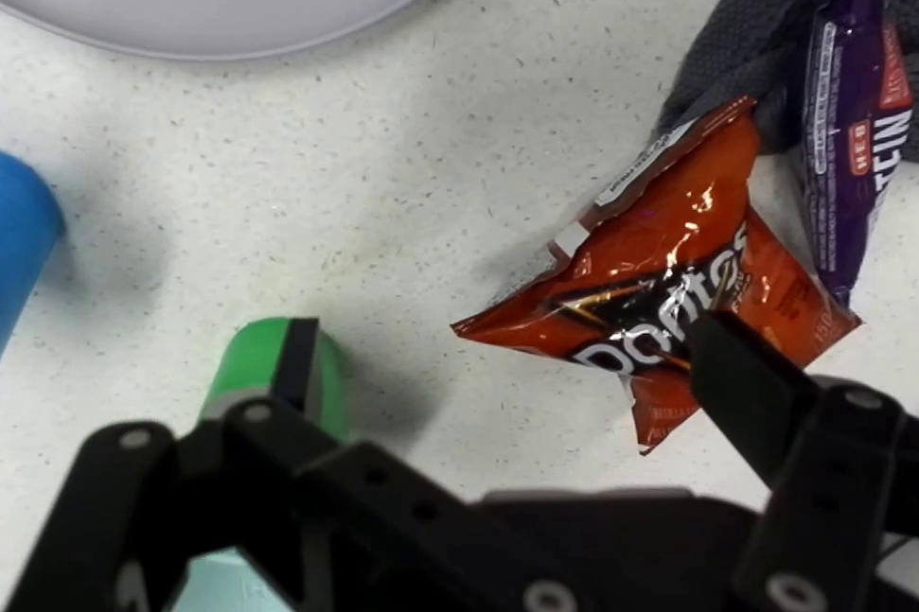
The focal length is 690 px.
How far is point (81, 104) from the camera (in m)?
0.269
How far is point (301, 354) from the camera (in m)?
0.141
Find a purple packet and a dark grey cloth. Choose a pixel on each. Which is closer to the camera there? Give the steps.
Purple packet: at (857, 85), depth ~ 22.8 cm
Dark grey cloth: at (747, 50), depth ~ 25.7 cm
Compare the depths: 22.8 < 25.7
Answer: purple packet
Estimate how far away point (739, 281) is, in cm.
25.6
